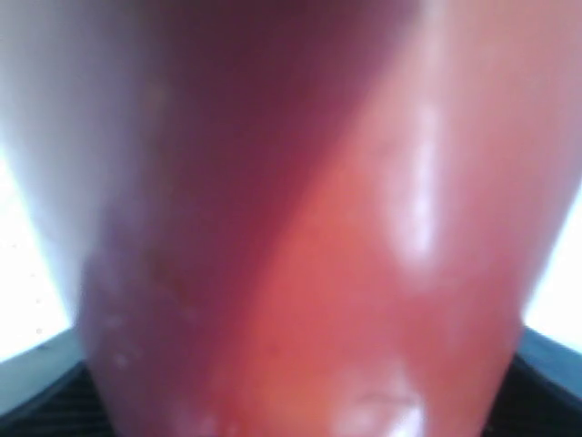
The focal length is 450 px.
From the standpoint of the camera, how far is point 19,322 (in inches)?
17.74

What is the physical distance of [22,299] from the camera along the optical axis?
1.502 ft

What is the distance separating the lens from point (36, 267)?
47.3 centimetres

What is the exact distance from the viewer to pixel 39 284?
1.535 feet
